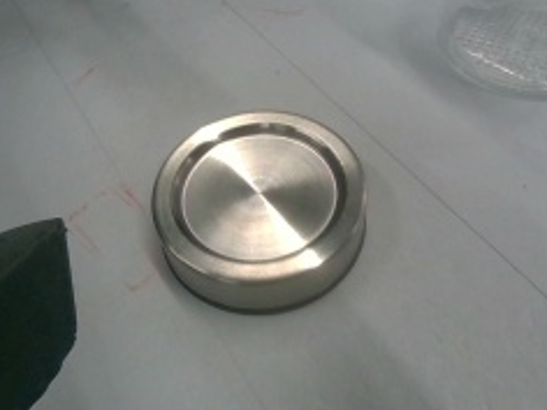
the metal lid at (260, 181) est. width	68 mm.
